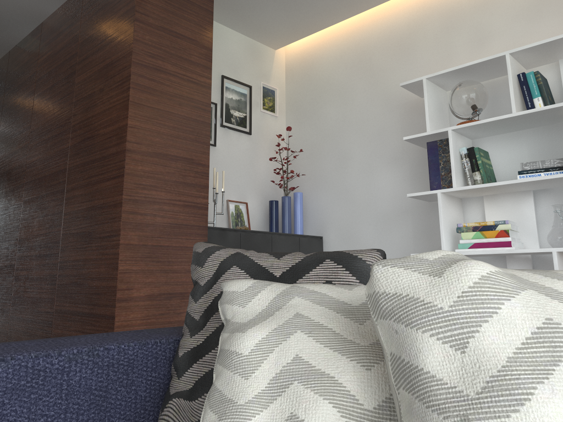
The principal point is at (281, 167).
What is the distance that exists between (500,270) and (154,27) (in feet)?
8.54

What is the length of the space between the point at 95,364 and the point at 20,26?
374cm

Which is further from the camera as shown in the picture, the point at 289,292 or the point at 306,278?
the point at 306,278

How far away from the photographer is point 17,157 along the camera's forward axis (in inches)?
144

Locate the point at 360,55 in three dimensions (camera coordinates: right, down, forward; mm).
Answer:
(609, -869, 3751)

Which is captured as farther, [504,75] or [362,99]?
[362,99]

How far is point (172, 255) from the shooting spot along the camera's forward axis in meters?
2.64

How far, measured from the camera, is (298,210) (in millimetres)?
3770

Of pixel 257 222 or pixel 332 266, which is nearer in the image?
pixel 332 266

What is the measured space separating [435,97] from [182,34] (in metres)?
1.61

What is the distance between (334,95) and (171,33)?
148cm

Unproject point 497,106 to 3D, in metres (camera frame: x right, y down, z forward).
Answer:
(1.32, -0.37, 2.96)

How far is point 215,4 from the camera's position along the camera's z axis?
3522 millimetres

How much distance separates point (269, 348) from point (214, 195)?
2.60 meters

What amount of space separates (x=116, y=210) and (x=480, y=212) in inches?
82.5

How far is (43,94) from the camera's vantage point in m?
3.49

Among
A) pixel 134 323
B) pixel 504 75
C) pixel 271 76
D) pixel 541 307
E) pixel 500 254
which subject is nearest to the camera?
pixel 541 307

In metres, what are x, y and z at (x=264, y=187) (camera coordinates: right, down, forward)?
(-0.13, 0.16, 3.88)

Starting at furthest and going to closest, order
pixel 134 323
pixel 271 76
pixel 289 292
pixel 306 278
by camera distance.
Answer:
pixel 271 76 → pixel 134 323 → pixel 306 278 → pixel 289 292

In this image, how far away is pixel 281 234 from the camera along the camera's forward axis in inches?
133

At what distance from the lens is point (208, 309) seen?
918mm

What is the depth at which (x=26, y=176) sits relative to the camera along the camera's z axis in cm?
346

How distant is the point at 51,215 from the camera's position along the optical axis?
3057 mm
